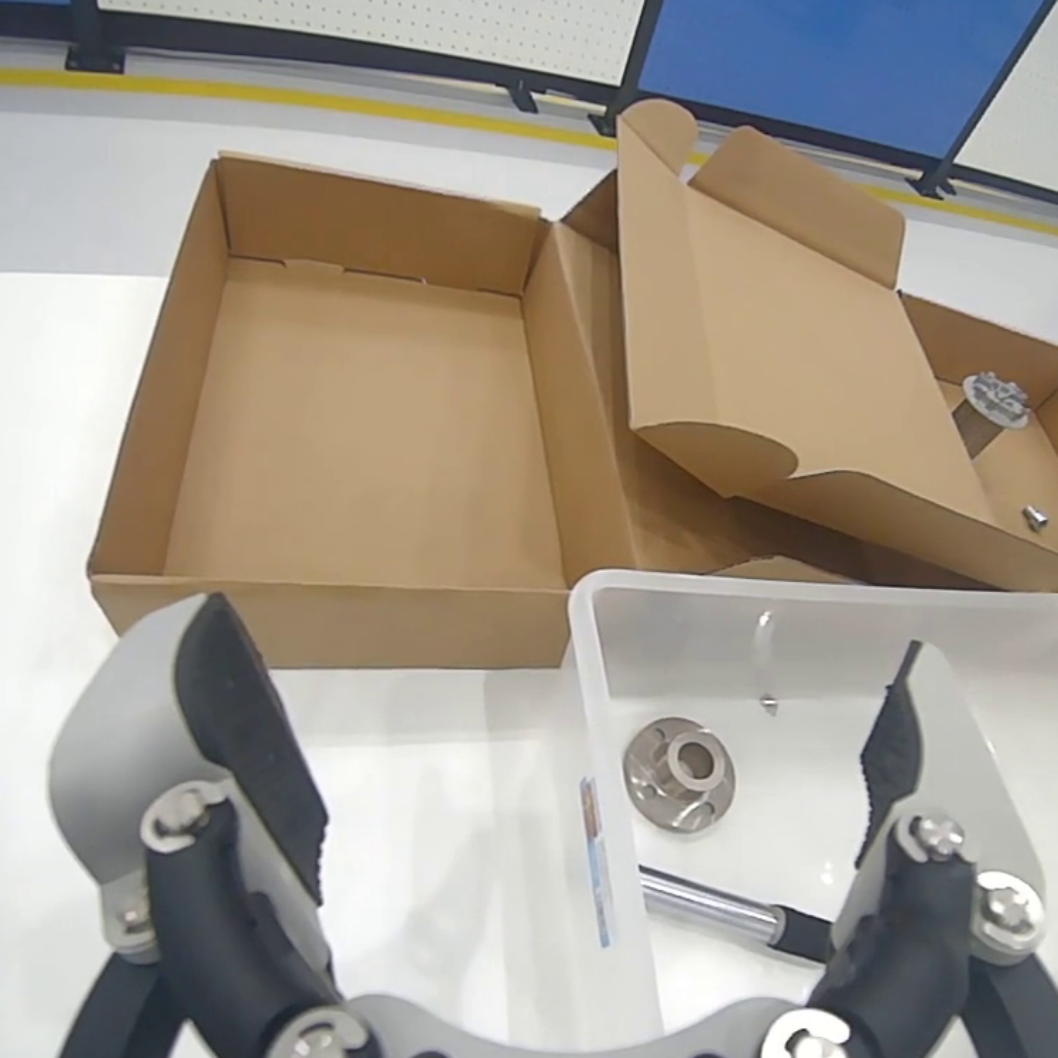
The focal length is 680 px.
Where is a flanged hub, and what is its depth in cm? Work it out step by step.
Pixel: (682, 771)
Edge pixels: (636, 733), (720, 817)
Size in pixels = √((720 − 636)² + (817 − 733)²) = 119 px
True size ≈ 5.7 cm
Depth = focal length × true size / size in pixels = 680 × 5.7 / 119 = 32.6 cm
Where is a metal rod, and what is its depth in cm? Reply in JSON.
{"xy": [721, 917], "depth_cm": 29.7}
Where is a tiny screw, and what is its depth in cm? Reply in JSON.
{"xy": [1036, 517], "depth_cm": 52.3}
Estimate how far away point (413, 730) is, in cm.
31.8
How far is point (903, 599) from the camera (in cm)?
31.3
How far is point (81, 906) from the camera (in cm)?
25.4
